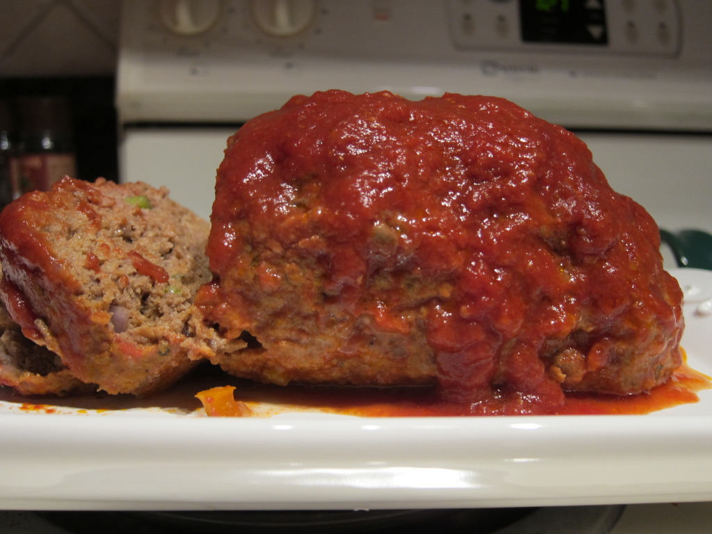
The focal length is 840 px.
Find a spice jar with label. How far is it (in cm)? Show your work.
Pixel: (44, 142)
Edges: (43, 190), (45, 96)
Span in pixels = sqrt((45 - 43)**2 + (190 - 96)**2) = 94 px
True span ~ 8.5 cm
Distance from the camera = focal length * true span / span in pixels = 840 * 8.5 / 94 = 76.0 cm
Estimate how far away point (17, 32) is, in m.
0.802
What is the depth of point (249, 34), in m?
0.708
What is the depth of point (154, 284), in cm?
45.9
